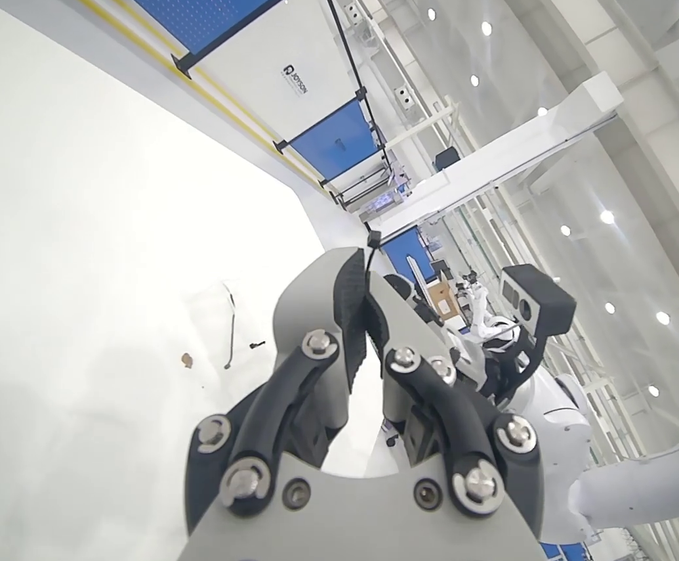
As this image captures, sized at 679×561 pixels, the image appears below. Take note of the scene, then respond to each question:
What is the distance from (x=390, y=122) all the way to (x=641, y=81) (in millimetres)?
3468

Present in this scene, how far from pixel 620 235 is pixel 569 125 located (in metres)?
1.825

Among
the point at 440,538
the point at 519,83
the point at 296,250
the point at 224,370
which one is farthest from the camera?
the point at 519,83

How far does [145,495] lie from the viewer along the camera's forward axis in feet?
0.655

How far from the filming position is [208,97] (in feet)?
7.866

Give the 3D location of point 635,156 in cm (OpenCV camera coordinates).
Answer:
(342.6, -144.6, 319.8)

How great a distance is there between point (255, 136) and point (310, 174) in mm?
1422

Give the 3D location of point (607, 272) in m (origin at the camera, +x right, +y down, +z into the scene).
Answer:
(4.171, -0.110, 4.471)

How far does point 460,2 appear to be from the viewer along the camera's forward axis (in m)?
4.168

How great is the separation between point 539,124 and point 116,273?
15.219 ft

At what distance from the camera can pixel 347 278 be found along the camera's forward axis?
0.108 metres

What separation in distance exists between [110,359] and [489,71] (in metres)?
5.908

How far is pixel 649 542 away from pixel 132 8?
847.0 centimetres

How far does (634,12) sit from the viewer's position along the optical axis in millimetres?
2546

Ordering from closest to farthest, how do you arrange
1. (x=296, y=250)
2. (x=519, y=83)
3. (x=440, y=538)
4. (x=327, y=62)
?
(x=440, y=538)
(x=296, y=250)
(x=327, y=62)
(x=519, y=83)

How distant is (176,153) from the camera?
0.422 m

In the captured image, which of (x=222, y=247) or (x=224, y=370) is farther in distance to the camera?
(x=222, y=247)

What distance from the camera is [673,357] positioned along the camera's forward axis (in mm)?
3955

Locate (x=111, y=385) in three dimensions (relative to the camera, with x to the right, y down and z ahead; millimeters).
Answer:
(-153, 70, 217)

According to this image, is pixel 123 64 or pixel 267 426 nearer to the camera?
pixel 267 426

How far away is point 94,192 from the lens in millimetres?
277

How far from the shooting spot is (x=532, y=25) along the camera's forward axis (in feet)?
11.710

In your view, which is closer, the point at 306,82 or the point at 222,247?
the point at 222,247
